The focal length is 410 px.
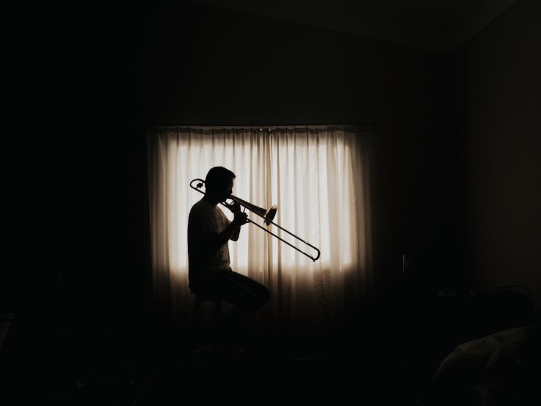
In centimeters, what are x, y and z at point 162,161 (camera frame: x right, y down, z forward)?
(-100, -38, 369)

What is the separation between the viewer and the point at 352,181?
12.4 ft

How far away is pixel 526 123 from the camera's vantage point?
294cm

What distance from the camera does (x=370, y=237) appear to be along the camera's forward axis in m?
3.76

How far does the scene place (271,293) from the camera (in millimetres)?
3703

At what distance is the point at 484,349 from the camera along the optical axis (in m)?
1.94

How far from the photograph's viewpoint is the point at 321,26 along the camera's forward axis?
3.90m

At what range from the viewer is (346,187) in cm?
378

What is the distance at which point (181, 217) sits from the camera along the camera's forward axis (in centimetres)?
366

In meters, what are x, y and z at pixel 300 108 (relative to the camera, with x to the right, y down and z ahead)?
(0.29, -0.90, 3.85)

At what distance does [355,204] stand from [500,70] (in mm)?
1554

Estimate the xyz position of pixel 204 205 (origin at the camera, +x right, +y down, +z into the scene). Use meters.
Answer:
(-0.47, 0.02, 2.90)

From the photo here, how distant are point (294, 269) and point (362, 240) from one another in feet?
2.24

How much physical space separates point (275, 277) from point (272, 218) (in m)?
0.78

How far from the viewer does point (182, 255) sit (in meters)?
3.68

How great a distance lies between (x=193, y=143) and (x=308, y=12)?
1.67 metres

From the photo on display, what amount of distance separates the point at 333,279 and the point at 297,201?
2.57 feet

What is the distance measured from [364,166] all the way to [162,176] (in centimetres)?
186
